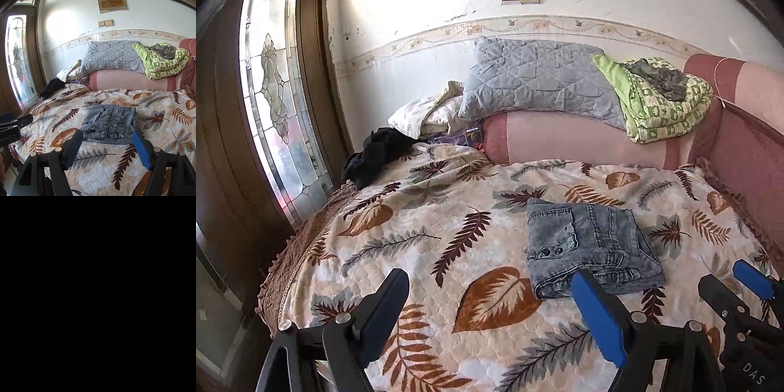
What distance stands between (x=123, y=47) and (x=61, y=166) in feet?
2.922

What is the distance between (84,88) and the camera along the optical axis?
0.839 meters

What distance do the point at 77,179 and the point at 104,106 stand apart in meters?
0.333

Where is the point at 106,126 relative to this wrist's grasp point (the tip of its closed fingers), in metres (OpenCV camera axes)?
(0.015, 0.044, 0.171)

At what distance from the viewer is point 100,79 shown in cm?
80.5

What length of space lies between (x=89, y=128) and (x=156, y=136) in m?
0.254

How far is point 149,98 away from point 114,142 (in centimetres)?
40.7

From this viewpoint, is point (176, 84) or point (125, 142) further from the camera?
point (176, 84)

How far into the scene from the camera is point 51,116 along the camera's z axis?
1.674ft

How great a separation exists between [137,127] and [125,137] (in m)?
0.065

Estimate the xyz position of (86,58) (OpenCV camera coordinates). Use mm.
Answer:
(-112, -371, 803)

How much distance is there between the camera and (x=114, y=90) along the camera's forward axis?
75.1 cm

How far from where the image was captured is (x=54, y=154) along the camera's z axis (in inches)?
2.54

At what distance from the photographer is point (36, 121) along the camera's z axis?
19.30 inches

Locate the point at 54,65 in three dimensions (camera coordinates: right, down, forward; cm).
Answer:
(-66.3, -49.6, 123.1)

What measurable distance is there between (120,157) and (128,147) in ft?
0.162

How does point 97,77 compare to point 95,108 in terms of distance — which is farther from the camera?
point 97,77

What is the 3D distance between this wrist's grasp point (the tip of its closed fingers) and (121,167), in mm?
183

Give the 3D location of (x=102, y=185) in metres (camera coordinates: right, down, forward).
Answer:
(0.005, 0.239, 0.168)

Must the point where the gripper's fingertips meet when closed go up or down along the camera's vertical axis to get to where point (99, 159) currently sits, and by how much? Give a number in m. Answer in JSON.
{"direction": "down", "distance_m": 0.146}

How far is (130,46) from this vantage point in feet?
2.320

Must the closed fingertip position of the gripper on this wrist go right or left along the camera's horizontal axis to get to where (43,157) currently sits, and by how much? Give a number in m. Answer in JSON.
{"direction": "left", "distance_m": 0.066}

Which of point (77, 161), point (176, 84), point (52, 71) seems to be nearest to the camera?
point (77, 161)

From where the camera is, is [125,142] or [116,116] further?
[116,116]

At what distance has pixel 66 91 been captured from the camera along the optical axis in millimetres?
864

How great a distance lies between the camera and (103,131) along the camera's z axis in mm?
301

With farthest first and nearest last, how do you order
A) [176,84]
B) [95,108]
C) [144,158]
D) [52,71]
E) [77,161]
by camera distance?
[52,71] → [176,84] → [95,108] → [77,161] → [144,158]
